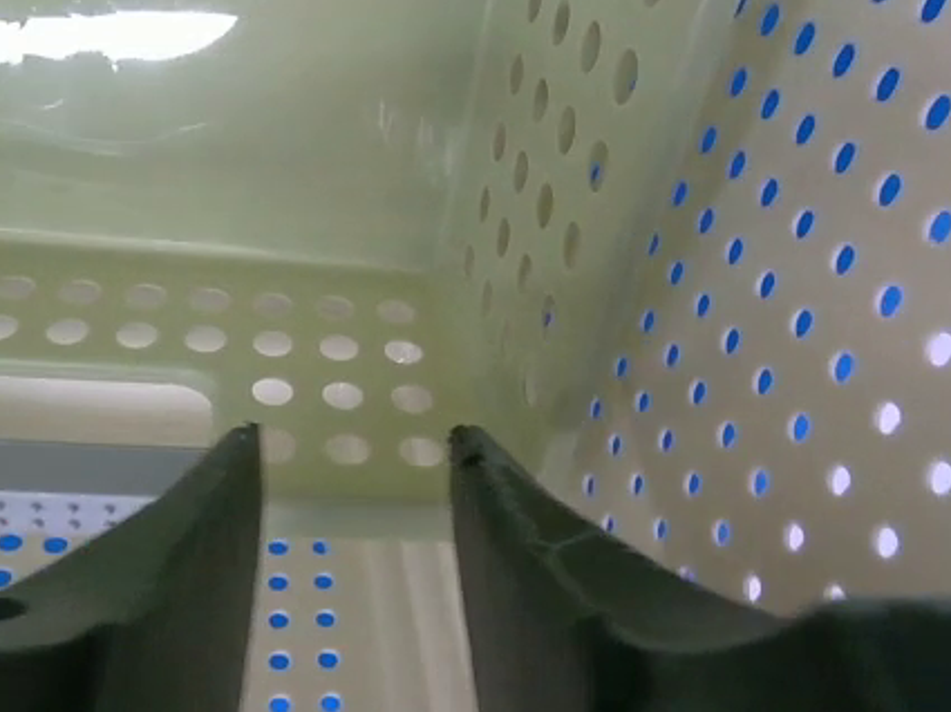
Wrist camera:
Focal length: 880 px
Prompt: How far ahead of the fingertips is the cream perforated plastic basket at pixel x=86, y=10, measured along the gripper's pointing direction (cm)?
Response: 11.5

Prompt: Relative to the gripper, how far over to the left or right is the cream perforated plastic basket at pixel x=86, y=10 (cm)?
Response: left: 6.6

